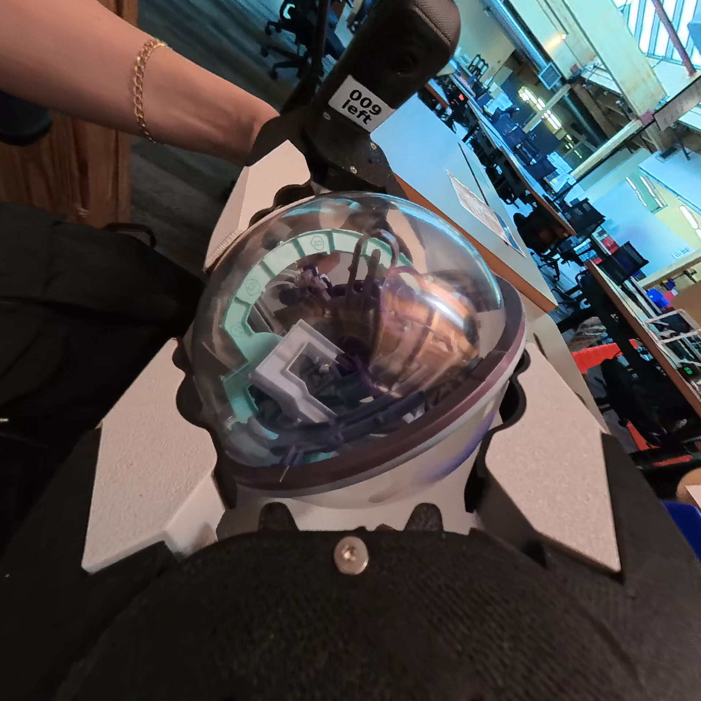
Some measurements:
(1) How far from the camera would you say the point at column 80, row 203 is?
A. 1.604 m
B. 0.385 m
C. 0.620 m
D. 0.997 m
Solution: C. 0.620 m
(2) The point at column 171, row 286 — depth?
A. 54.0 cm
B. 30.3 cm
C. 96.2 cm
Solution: B. 30.3 cm
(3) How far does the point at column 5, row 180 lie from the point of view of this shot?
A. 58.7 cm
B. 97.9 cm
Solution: A. 58.7 cm
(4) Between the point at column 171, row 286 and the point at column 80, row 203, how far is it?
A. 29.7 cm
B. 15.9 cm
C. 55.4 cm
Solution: C. 55.4 cm
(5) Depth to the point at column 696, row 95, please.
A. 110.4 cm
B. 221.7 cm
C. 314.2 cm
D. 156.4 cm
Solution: B. 221.7 cm
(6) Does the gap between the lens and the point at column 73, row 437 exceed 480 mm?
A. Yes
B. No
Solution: B. No
